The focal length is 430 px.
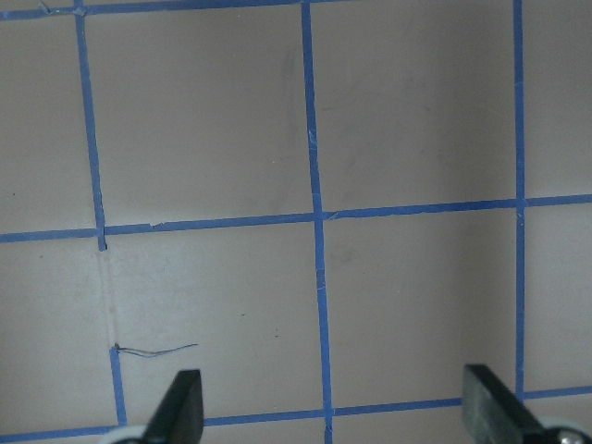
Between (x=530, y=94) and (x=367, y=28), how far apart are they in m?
0.20

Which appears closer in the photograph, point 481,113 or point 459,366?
point 481,113

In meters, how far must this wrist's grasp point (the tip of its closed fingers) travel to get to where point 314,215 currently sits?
0.34

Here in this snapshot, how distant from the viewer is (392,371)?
20.72 inches

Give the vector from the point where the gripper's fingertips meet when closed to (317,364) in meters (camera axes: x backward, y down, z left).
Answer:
(-0.361, 0.115, -0.013)

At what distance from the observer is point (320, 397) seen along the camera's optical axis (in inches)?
20.76

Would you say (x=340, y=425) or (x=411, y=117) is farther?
(x=340, y=425)

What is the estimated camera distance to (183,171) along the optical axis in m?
0.48

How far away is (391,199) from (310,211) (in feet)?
0.31

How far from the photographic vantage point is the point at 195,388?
13.6cm

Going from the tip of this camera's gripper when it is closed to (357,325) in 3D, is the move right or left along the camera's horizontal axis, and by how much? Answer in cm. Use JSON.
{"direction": "right", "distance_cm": 6.0}

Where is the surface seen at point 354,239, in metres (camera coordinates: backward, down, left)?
(-0.502, 0.019, -0.067)

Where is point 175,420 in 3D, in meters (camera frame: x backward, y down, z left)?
(-0.115, 0.053, 0.033)

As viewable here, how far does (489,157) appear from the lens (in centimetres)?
49.5

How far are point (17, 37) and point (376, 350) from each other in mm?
534

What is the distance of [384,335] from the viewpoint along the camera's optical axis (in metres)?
0.52

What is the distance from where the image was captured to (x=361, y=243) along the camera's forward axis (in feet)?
1.65

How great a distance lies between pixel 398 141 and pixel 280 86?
0.14 metres

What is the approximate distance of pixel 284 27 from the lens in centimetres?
46.5

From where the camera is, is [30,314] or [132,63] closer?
[132,63]

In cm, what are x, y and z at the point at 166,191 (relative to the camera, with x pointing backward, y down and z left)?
(-48.5, -3.6, 14.8)

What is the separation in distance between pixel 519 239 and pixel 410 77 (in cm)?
23.0

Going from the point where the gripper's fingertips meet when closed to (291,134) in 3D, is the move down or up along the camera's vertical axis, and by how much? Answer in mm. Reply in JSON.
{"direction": "up", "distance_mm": 157}

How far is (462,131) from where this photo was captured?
0.49 m

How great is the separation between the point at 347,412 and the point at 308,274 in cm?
18.3
